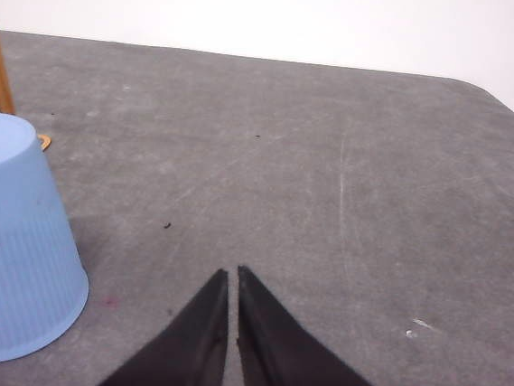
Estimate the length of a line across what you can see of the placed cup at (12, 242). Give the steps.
Real size ≈ 12.5 cm
Edges: (12, 115), (12, 358)
Apparent size = 358 − 115 = 243 px
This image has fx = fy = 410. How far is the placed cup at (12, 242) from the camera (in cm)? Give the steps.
Depth = focal length × real size / apparent size = 410 × 12.5 / 243 = 21.1 cm
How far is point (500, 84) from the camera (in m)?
0.70
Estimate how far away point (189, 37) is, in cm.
67.5
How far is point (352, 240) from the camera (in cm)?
31.8
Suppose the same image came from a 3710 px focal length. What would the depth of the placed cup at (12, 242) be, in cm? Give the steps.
Depth = focal length × real size / apparent size = 3710 × 12.5 / 243 = 190.8 cm
